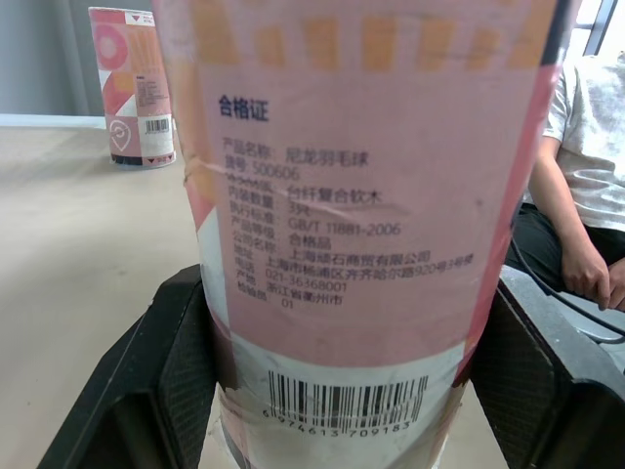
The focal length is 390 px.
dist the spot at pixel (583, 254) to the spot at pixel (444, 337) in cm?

About 101.9 centimetres.

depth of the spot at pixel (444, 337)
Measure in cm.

About 6.1 centimetres.

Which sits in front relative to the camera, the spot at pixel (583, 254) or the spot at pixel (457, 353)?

The spot at pixel (457, 353).

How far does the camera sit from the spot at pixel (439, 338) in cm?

About 6.0 centimetres.

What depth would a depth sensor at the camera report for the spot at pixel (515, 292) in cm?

About 6.8 centimetres.

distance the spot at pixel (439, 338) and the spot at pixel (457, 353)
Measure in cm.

About 0.7 centimetres.

